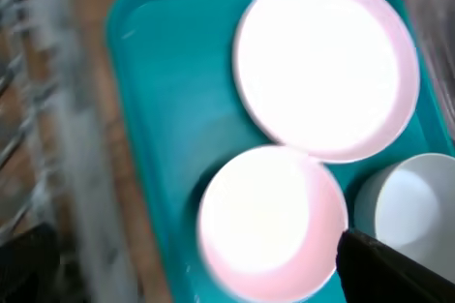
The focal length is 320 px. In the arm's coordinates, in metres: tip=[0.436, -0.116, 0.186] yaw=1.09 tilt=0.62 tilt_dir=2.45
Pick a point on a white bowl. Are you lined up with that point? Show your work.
White bowl: pixel (271, 221)
Spot straight below the gripper: (167, 199)
Error right in the picture ≈ 0.093 m
Error up in the picture ≈ -0.019 m
Picture right, in the arm's axes = (cos(yaw), sin(yaw)) = (cos(1.09), sin(1.09)) = (0.462, 0.887)
Picture up, in the arm's axes = (-sin(yaw), cos(yaw)) = (-0.887, 0.462)
Move = error right × picture right + error up × picture up = 0.093 × (0.462, 0.887) + (-0.019) × (-0.887, 0.462) = (0.060, 0.074) m
New position = tip + move = (0.436, -0.116) + (0.060, 0.074) = (0.496, -0.042) m
Length of the move = √(0.060² + 0.074²) = 0.095 m
Lined up (within 0.02 m)? 0.095 ≥ 0.02, so no
